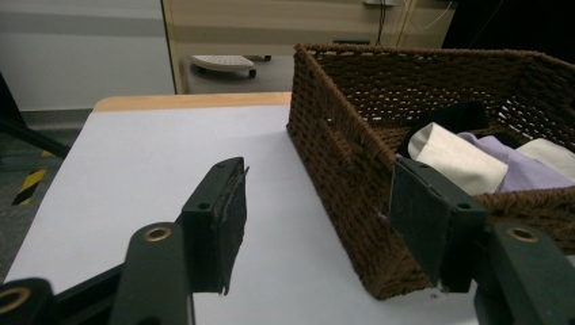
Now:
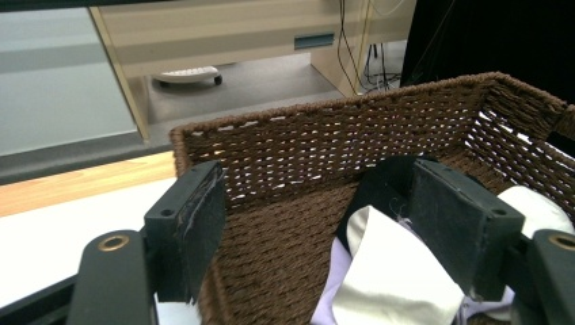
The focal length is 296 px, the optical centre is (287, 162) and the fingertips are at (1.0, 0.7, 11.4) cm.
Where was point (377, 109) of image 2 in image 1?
[438, 63]
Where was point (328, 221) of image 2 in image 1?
[389, 145]
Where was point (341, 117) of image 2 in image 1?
[410, 64]
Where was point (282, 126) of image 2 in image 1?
[368, 61]
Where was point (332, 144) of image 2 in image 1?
[398, 88]
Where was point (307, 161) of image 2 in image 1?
[376, 100]
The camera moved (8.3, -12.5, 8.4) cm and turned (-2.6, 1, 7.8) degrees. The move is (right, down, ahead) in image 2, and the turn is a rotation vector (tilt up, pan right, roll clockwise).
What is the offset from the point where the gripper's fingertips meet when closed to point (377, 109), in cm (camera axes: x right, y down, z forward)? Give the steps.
In image 1: (438, 63)
Lens distortion: small
With the camera's turn undone = (438, 63) rotated by (2.6, -1, -7.8) degrees = (418, 29)
Parallax in y = 29 - 109 = -80 px
Pixels from centre = 29 - 162 = -133 px
Depth = (focal length * move down - pixels from centre * move ahead) / parallax = (296 * (-12.5) - (-133) * 8.4) / (-80) = (-3700 - (-1117.2)) / (-80) = -2582.8 / (-80) = 32.3 cm
Right of the camera = (x - centre x) * depth / focal length = (377 - 287) * 32.3 / 296 = 9.8 cm
Down from the camera = (y - centre y) * depth / focal length = (109 - 162) * 32.3 / 296 = -5.8 cm
From the fingertips = (right, down, depth) - fingertips = (9.8, -5.8, 32.3) - (1.0, 0.7, 11.4) = (8.8, -6.5, 20.9) cm
Would the fingertips close on that exact spot? no
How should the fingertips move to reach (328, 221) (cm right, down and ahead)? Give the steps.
In image 1: (389, 145)
Lens distortion: small
With the camera's turn undone = (389, 145) rotated by (2.6, -1, -7.8) degrees = (380, 118)
Parallax in y = 118 - 221 = -103 px
Pixels from centre = 118 - 162 = -44 px
Depth = (focal length * move down - pixels from centre * move ahead) / parallax = (296 * (-12.5) - (-44) * 8.4) / (-103) = (-3700 - (-369.6)) / (-103) = -3330.4 / (-103) = 32.3 cm
Right of the camera = (x - centre x) * depth / focal length = (328 - 287) * 32.3 / 296 = 4.5 cm
Down from the camera = (y - centre y) * depth / focal length = (221 - 162) * 32.3 / 296 = 6.4 cm
From the fingertips = (right, down, depth) - fingertips = (4.5, 6.4, 32.3) - (1.0, 0.7, 11.4) = (3.5, 5.7, 20.9) cm
Would the fingertips close on that exact spot? no
